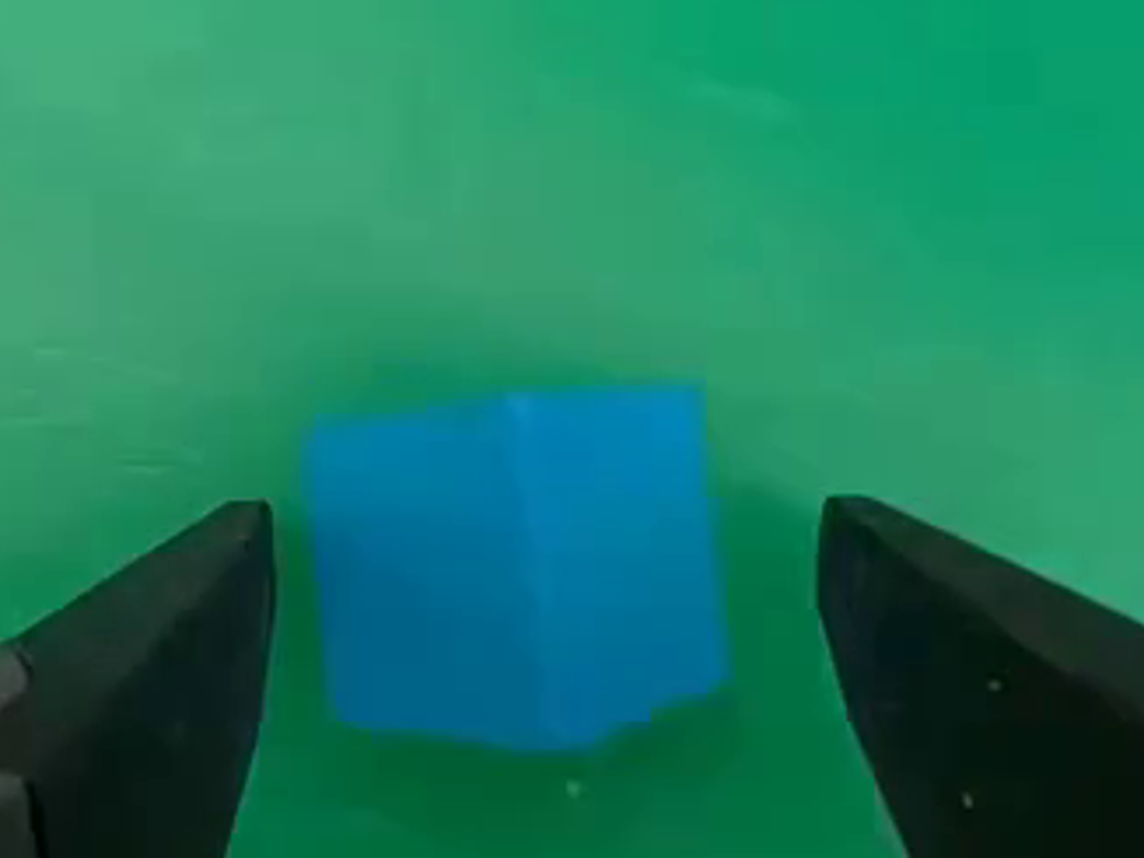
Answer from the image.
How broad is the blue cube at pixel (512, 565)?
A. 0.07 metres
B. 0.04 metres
B.

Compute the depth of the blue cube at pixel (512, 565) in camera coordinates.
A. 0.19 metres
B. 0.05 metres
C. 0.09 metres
C.

